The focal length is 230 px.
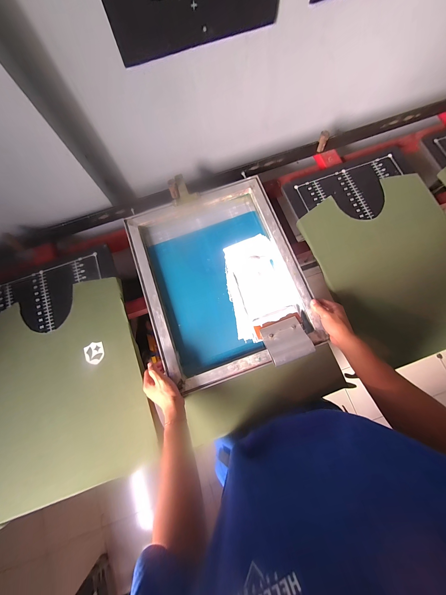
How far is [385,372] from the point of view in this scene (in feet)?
1.417

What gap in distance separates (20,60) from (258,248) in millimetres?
577

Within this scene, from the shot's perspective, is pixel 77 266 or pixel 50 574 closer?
pixel 77 266

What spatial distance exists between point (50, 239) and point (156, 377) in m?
0.550

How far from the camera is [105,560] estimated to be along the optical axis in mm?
1070

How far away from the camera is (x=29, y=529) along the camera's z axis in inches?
44.90

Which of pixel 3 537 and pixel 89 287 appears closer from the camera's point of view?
pixel 89 287

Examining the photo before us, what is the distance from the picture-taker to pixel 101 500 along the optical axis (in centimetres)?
119.1

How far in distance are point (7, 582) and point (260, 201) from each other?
2073mm

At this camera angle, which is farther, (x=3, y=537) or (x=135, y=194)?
(x=3, y=537)

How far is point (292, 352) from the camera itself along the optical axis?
525 millimetres

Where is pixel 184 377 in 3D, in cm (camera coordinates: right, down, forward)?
(-9.5, 19.6, 55.1)

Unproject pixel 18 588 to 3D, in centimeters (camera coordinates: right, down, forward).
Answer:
(-99.0, 140.9, 109.2)

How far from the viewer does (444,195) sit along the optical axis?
70.4 cm

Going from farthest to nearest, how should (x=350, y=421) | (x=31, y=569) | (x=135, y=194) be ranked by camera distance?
(x=31, y=569)
(x=135, y=194)
(x=350, y=421)

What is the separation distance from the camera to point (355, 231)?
643 mm

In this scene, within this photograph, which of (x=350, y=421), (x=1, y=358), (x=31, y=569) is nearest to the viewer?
(x=350, y=421)

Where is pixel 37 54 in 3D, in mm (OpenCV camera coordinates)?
(-326, -425, 394)

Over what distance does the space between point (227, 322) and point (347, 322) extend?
28.5cm

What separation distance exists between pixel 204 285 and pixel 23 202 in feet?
1.712

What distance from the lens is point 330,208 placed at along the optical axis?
0.662m

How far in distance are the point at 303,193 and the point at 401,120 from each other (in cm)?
39.0

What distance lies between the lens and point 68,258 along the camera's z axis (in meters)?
0.736
